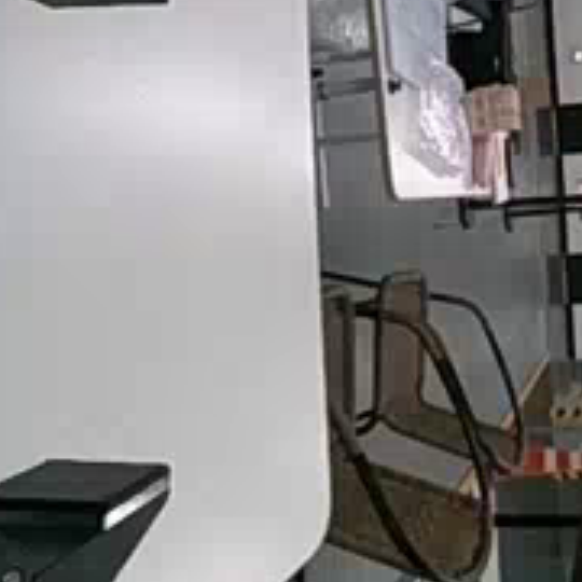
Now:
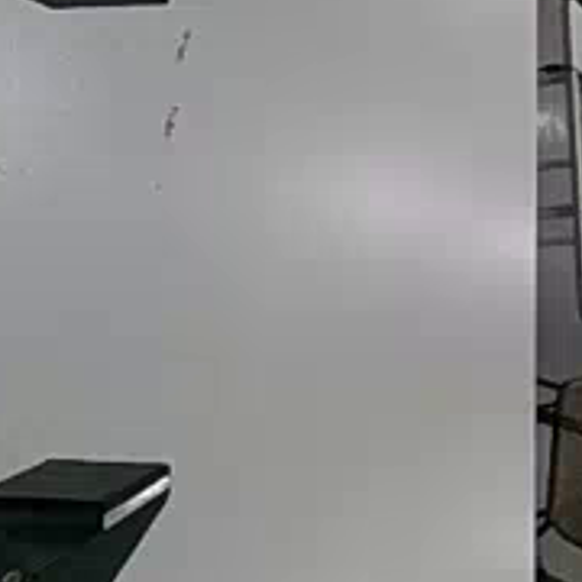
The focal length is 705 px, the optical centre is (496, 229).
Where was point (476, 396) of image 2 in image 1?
[236, 238]
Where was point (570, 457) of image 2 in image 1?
[395, 351]
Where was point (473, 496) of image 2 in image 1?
[238, 351]
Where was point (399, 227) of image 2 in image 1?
[98, 13]
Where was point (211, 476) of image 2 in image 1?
out of view
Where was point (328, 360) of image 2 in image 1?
out of view
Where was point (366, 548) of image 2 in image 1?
[75, 402]
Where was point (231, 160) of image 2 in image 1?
out of view
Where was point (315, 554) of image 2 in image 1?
out of view
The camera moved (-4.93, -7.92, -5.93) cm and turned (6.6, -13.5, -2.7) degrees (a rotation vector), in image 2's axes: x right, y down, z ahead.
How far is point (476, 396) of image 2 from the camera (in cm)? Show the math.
Match in image 1: (236, 238)
Lens distortion: small
With the camera's turn undone = (236, 238) rotated by (-6.6, 13.5, 2.7) degrees = (410, 309)
Shift in y = 309 − 396 = -87 px
Pixels from centre = 309 − 229 = 80 px
Depth = (focal length × move down − pixels from centre × move ahead) / shift = (705 × (-7.92) − 80 × (-5.93)) / (-87) = (-5583.6 − (-474.4)) / (-87) = -5109.2 / (-87) = 58.7 cm
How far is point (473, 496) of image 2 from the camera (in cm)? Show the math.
Match in image 1: (238, 351)
Lens distortion: small
With the camera's turn undone = (238, 351) rotated by (-6.6, 13.5, 2.7) degrees = (403, 419)
Shift in y = 419 − 496 = -77 px
Pixels from centre = 419 − 229 = 190 px
Depth = (focal length × move down − pixels from centre × move ahead) / shift = (705 × (-7.92) − 190 × (-5.93)) / (-77) = (-5583.6 − (-1126.7)) / (-77) = -4456.9 / (-77) = 57.9 cm
